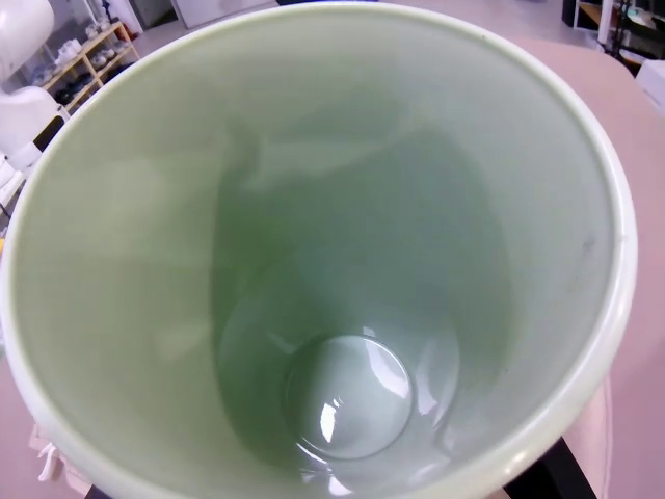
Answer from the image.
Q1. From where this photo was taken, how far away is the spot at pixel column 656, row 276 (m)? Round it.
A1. 0.17 m

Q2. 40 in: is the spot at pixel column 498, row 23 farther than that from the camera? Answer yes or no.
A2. Yes

